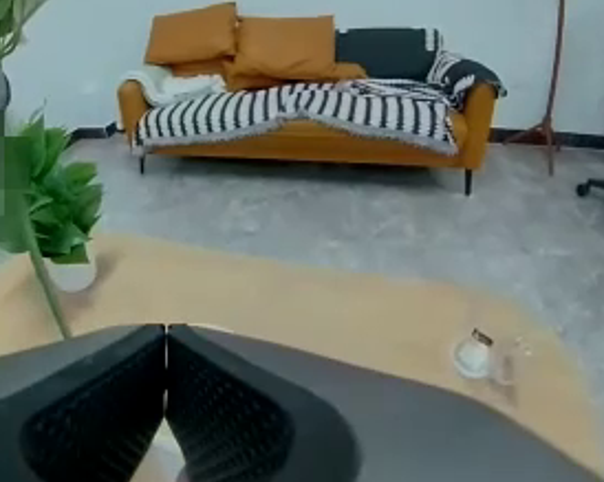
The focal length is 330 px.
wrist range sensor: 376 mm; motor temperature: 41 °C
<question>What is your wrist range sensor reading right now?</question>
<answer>376 mm</answer>
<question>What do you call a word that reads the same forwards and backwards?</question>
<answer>A word that reads the same in both directions is called a palindrome.</answer>
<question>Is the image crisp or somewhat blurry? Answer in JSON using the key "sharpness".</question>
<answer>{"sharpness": "somewhat blurry"}</answer>
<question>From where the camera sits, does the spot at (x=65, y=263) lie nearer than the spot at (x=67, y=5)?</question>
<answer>yes</answer>
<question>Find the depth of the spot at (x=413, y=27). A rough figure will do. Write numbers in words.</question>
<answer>one hundred sixty-four centimetres</answer>
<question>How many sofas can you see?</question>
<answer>There is one sofa in view.</answer>
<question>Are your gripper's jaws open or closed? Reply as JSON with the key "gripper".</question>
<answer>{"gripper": "closed"}</answer>
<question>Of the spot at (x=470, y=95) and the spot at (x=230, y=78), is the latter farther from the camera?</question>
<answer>yes</answer>
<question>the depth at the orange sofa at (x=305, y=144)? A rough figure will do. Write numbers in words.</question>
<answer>one hundred forty-three centimetres</answer>
